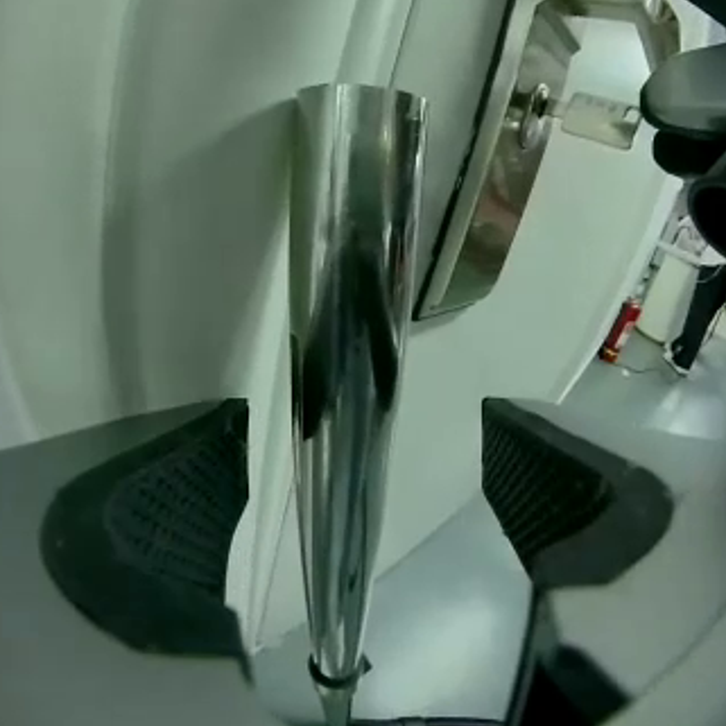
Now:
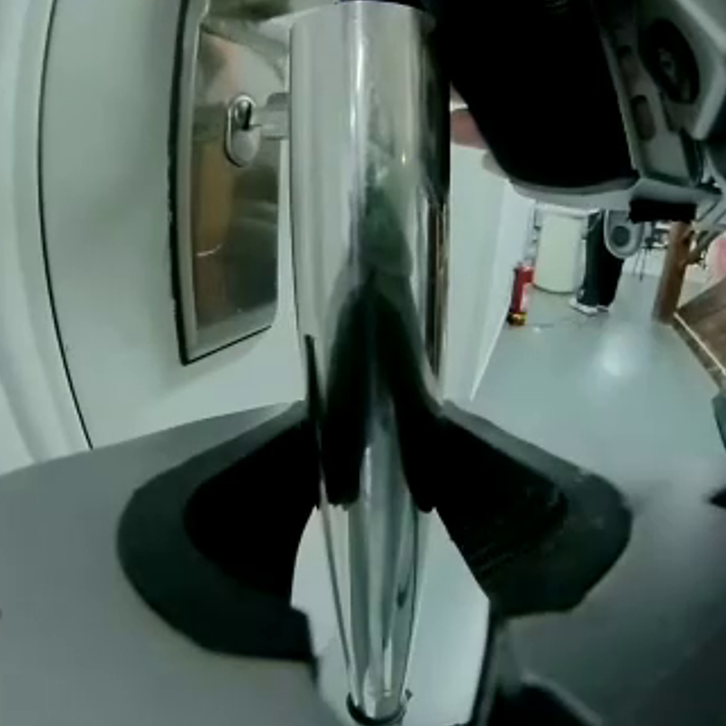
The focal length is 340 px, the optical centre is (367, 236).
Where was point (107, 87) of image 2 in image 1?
[449, 49]
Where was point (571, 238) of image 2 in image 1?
[678, 284]
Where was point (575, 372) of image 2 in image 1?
[647, 427]
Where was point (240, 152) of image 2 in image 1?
[524, 143]
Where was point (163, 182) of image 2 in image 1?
[461, 153]
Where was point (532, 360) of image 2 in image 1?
[609, 401]
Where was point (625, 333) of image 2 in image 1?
[708, 404]
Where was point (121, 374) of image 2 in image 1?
hidden
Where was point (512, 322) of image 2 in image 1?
[603, 356]
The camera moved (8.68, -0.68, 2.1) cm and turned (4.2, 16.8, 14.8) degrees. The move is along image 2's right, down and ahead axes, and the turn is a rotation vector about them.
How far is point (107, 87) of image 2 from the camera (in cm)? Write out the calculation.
Match in image 1: (449, 49)
Lens distortion: too large to triangulate
Estimated depth ≈ 12.0 cm
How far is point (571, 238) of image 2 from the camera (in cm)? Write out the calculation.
Match in image 1: (678, 284)
Lens distortion: too large to triangulate
Estimated depth ≈ 302.2 cm
